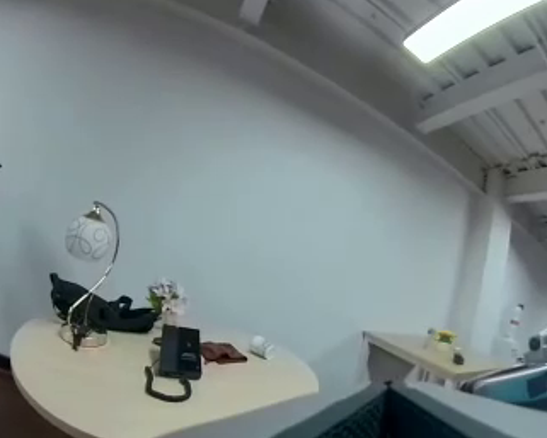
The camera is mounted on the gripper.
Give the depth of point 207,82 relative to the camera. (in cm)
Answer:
Maybe 178.5 cm.
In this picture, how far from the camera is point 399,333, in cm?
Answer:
200.7 cm or so.
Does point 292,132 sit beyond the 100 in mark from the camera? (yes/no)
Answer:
No
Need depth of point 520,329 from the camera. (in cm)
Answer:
Depth: 255.4 cm.
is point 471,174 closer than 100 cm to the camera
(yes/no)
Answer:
No
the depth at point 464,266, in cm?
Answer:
Estimated at 231.2 cm.
